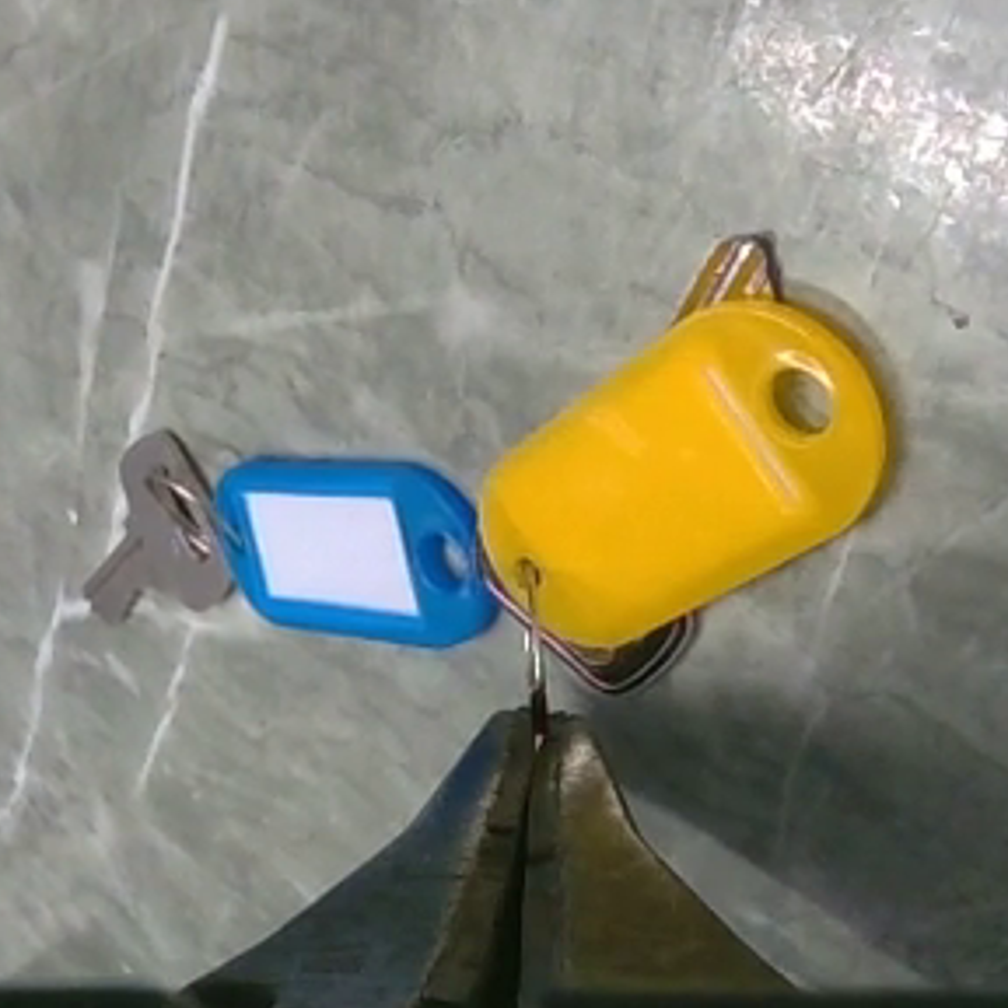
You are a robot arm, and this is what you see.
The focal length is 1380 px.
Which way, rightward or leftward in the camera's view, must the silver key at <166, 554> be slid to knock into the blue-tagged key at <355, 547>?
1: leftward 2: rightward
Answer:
2: rightward
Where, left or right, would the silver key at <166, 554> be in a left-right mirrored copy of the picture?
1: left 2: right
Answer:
2: right
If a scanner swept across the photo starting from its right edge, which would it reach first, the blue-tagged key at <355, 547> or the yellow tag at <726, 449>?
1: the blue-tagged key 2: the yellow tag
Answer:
2: the yellow tag
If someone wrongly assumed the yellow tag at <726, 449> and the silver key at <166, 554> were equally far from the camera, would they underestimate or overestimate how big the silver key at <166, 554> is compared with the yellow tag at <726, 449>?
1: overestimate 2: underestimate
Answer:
2: underestimate
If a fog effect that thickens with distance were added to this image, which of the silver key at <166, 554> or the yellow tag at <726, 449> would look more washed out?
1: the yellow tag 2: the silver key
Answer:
2: the silver key
